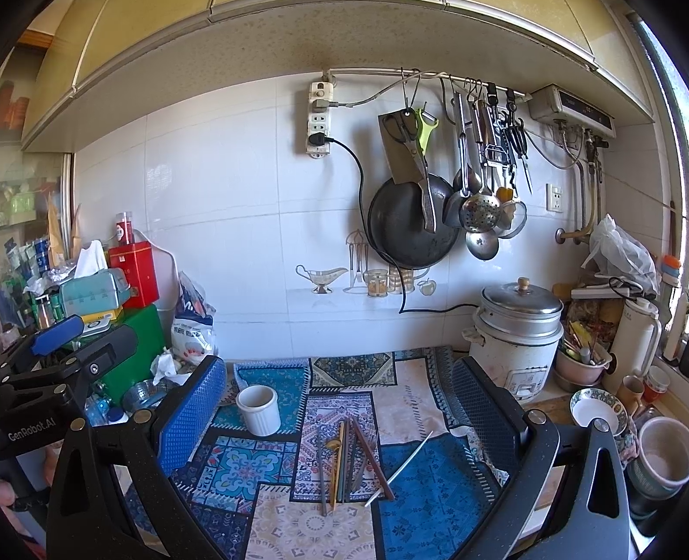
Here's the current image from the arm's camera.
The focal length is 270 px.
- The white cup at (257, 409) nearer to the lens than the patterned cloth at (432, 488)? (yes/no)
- No
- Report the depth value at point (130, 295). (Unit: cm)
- Estimated at 59 centimetres.
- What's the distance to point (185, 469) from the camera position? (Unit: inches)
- It's roughly 15 inches from the lens.
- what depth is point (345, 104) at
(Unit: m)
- Close to 0.51 metres.
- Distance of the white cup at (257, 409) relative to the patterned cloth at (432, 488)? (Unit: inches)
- I'd say 15 inches.
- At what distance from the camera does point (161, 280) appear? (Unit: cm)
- I'd estimate 68 centimetres.
